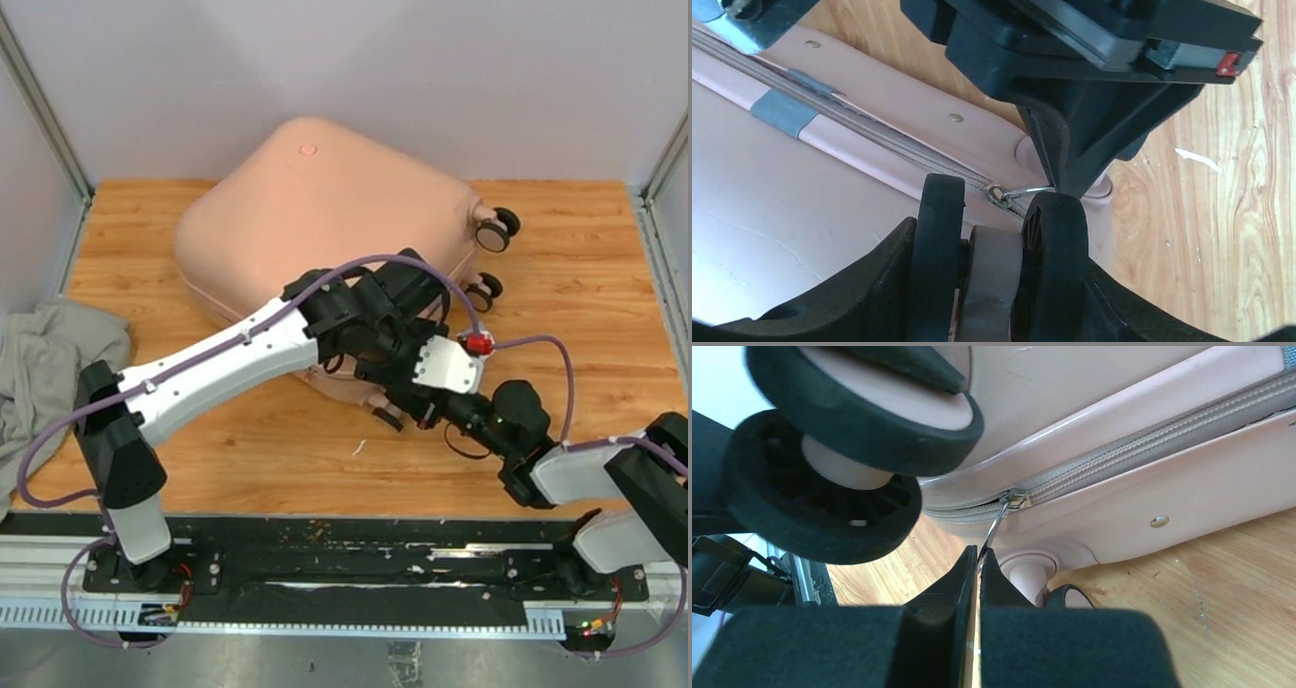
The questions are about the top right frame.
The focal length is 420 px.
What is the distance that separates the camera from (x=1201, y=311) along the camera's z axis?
33.2 cm

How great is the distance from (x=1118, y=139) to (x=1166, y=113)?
2.2 centimetres

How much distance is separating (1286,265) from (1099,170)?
0.662 feet

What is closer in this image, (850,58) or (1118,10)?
(1118,10)

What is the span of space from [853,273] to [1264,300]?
12.89 inches

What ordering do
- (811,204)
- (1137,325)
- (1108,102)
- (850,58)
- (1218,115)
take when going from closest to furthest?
(1137,325) → (1108,102) → (811,204) → (1218,115) → (850,58)

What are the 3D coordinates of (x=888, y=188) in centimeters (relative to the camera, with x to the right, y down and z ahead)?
(-4.8, 0.8, 19.4)

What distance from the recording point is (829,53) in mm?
311

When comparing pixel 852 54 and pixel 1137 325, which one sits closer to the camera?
pixel 1137 325

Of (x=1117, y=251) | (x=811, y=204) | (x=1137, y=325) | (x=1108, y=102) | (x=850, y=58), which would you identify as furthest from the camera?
(x=1117, y=251)

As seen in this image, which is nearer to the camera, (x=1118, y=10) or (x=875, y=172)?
(x=1118, y=10)

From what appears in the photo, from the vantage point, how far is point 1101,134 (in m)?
0.165

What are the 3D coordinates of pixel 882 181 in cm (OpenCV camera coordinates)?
(-5.1, 0.5, 19.5)

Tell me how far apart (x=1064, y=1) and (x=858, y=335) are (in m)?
0.073

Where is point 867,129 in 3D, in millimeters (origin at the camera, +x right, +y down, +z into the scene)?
(-64, -21, 217)

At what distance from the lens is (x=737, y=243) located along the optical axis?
0.177 m

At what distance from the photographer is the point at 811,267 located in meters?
0.172

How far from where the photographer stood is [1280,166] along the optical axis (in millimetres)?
269

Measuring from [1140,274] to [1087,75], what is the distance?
27.4cm

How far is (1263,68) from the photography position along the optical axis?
25.4cm

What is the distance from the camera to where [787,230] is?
0.180m

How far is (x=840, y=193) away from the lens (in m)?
0.190

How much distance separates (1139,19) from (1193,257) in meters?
0.285
